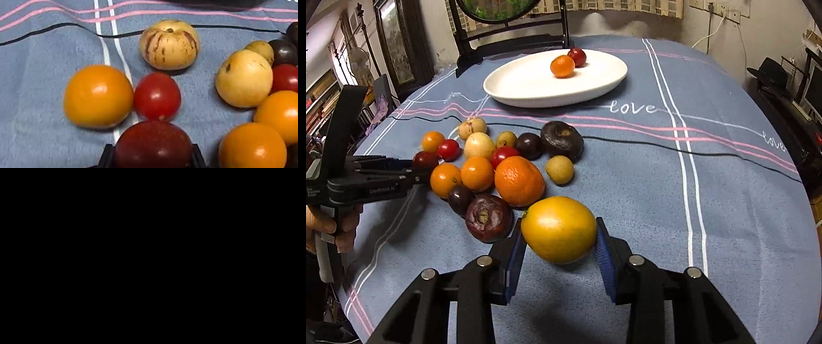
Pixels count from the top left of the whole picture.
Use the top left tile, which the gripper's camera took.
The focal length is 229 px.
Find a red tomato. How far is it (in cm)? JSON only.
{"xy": [157, 96], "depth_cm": 12.7}
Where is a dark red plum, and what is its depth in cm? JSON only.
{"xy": [153, 156], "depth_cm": 9.5}
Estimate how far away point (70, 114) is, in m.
0.118
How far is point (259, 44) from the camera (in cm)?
15.5
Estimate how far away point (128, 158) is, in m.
0.098
